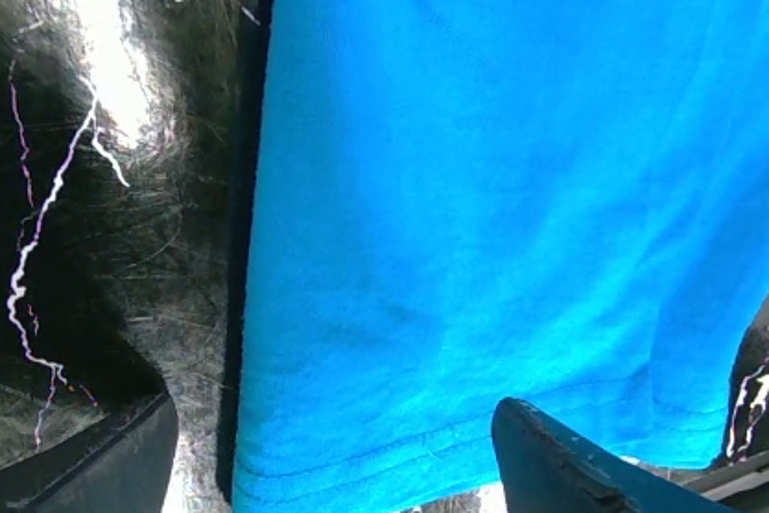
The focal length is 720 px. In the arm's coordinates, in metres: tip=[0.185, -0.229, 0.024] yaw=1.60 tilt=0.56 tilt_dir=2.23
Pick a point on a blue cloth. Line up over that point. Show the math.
Blue cloth: at (568, 107)
Going straight down, the gripper lands at: (309, 395)
Error right in the image ≈ 0.063 m
Error up in the image ≈ 0.055 m
Image right, in the arm's axes = (cos(yaw), sin(yaw)) = (cos(1.60), sin(1.60)) = (-0.029, 1.000)
Image up, in the arm's axes = (-sin(yaw), cos(yaw)) = (-1.000, -0.029)
Move = error right * image right + error up * image up = 0.063 * (-0.029, 1.000) + 0.055 * (-1.000, -0.029) = (-0.057, 0.061) m
Target = tip + move = (0.185, -0.229) + (-0.057, 0.061) = (0.128, -0.168) m
Distance to move = sqrt((-0.057)^2 + 0.061^2) = 0.083 m
Lined up to begin with (within 0.02 m)? 0.083 >= 0.02, so no
